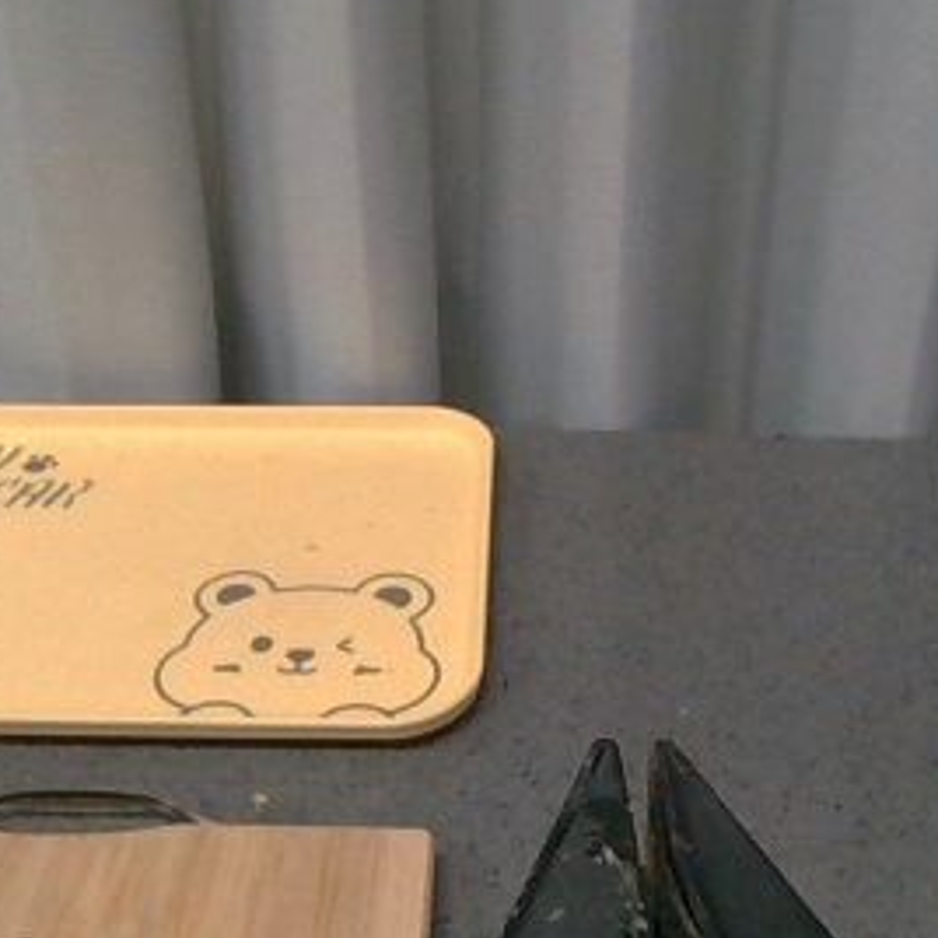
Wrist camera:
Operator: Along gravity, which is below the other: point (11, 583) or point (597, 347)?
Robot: point (11, 583)
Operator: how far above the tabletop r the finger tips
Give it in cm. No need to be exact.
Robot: about 26 centimetres
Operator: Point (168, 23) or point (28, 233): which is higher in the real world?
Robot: point (168, 23)
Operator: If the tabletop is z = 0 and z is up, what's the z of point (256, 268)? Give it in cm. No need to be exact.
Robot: about 8 centimetres
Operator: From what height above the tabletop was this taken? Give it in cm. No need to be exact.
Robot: about 33 centimetres
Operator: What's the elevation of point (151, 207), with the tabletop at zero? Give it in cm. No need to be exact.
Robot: about 12 centimetres
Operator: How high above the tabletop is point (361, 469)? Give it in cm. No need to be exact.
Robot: about 0 centimetres
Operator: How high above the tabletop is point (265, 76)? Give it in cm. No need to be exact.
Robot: about 18 centimetres
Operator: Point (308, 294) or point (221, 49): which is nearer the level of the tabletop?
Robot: point (308, 294)
